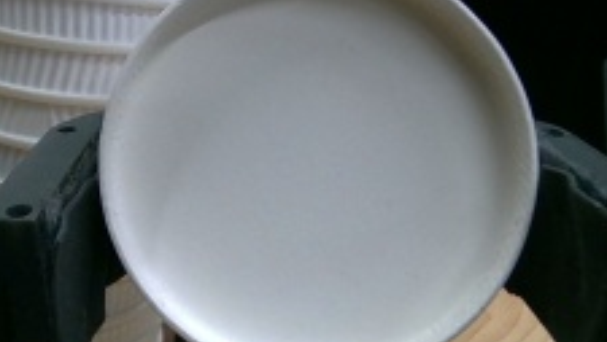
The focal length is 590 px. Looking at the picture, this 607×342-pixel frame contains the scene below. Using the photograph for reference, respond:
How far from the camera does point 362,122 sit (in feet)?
0.304

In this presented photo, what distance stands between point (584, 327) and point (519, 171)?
23 millimetres

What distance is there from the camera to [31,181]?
7.7 centimetres

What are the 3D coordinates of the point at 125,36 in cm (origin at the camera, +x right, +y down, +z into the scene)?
(-5.3, -4.0, 16.7)

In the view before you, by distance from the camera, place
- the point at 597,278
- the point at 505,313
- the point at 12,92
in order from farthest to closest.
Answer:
the point at 505,313 > the point at 12,92 > the point at 597,278

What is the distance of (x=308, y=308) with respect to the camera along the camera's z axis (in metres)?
0.089

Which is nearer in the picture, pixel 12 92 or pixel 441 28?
pixel 441 28

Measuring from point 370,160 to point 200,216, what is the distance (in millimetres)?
28

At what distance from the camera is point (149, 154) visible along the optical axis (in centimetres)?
8.8

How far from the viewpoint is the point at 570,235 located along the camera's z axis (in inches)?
3.46

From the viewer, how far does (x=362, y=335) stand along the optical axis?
89 millimetres

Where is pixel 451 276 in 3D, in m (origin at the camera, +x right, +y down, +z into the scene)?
(0.022, 0.016, 0.092)

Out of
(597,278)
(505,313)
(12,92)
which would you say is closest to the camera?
(597,278)

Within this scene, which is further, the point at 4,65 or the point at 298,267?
the point at 4,65

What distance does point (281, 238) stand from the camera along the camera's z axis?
9.0 cm

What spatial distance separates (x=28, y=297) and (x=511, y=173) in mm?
71

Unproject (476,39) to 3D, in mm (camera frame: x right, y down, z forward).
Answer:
(26, -20, 90)

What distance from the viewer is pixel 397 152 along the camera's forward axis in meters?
0.093

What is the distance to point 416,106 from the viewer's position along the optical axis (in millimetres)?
93

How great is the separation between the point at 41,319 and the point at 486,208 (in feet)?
0.216

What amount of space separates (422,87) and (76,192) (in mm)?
55

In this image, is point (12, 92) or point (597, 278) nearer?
point (597, 278)
